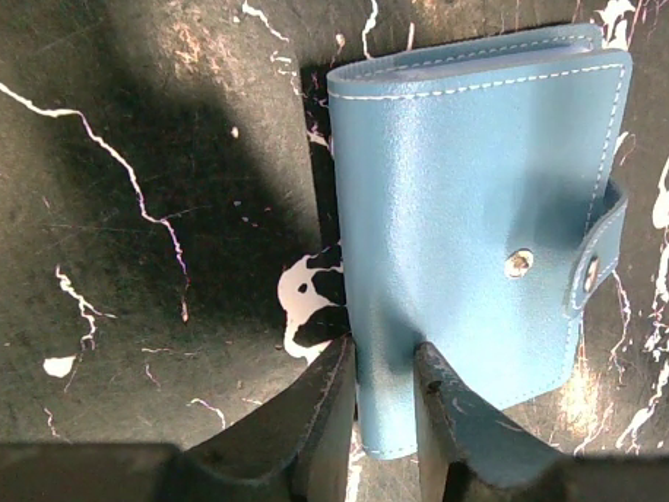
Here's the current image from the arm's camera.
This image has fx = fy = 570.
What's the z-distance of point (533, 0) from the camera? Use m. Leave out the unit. 0.139
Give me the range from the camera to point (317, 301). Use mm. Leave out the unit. 147
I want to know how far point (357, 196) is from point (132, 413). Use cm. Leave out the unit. 7.5
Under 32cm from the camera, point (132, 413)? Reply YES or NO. YES.
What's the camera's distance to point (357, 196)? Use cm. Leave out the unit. 12.4
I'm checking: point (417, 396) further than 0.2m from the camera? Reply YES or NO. NO.
